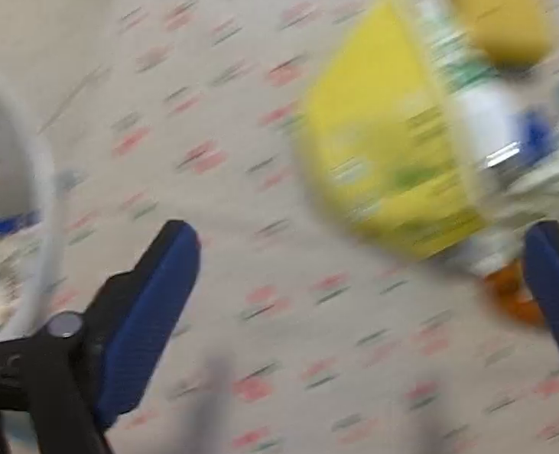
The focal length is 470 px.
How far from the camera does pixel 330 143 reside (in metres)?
0.198

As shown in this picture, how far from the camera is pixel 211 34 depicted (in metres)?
0.244

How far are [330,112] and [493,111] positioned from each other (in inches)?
2.79

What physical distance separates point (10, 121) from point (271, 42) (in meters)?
0.158

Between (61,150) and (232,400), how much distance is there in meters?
0.446

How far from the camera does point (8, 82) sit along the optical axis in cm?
54.5

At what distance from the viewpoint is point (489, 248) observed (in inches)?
8.30

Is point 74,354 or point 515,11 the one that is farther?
point 515,11

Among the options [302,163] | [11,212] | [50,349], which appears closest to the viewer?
[50,349]

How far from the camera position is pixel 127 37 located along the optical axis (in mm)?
244

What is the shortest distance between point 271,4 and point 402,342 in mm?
196

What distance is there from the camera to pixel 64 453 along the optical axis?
59 mm

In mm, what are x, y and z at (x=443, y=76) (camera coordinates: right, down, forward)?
(63, -57, 167)

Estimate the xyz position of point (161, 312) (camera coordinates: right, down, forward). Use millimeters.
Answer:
(-26, 20, 101)

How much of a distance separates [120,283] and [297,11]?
0.682 ft

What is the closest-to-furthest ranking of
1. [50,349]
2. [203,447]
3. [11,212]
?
[50,349] → [203,447] → [11,212]

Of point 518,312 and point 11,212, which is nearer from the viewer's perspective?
point 518,312

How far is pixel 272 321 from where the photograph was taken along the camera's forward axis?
0.685ft

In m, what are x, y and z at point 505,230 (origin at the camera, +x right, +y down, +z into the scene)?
(0.105, 0.005, 0.205)

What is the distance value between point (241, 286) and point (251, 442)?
0.236 feet

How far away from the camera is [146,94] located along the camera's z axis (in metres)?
0.235

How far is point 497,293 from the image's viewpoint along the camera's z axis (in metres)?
0.214

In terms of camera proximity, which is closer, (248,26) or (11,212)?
(248,26)
